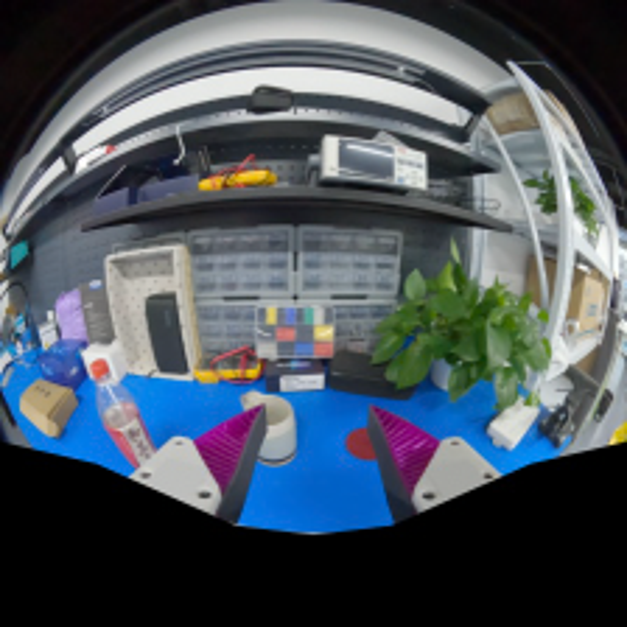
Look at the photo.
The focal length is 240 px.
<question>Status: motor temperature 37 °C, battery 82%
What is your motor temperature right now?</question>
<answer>37 °C</answer>
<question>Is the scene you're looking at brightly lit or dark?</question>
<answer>Brightly lit</answer>
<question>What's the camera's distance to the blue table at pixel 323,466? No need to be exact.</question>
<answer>The blue table at pixel 323,466 is at a depth of 0.36 m.</answer>
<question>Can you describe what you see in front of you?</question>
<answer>I see a blue work surface with a mug, a bottle, a leafy green plant and various boxes on it. Behind it are clear-fronted drawer organizers and a dark shelf holding an electronic instrument and a yellow device with red leads. My two gripper fingers, with magenta ridged pads, reach in from the bottom.</answer>
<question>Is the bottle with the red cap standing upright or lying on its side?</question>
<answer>Standing upright</answer>
